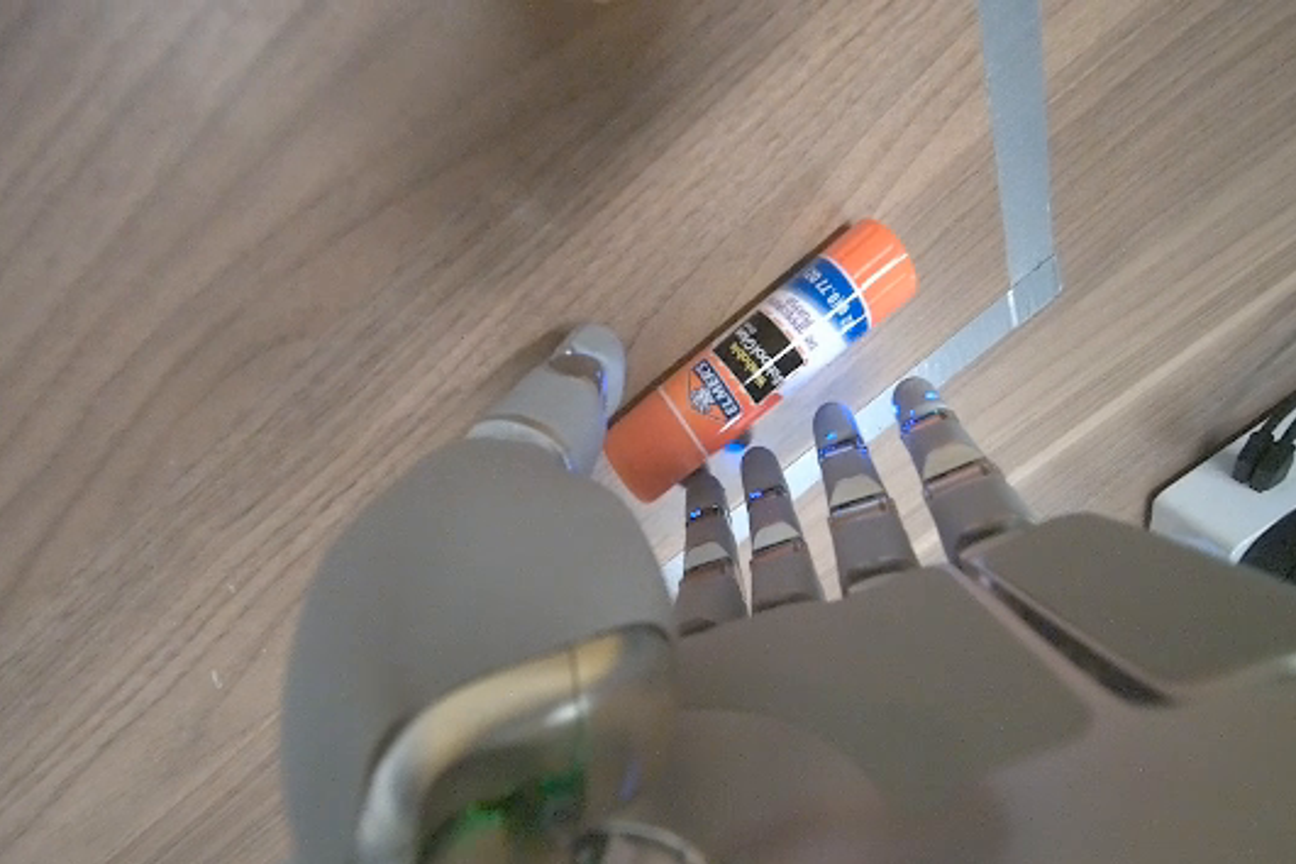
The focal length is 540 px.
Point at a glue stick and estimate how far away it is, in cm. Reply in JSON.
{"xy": [853, 284], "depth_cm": 15.7}
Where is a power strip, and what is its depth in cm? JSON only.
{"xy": [1214, 513], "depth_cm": 30.9}
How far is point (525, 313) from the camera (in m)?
0.157
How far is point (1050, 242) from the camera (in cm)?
20.1
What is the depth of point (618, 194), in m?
0.147
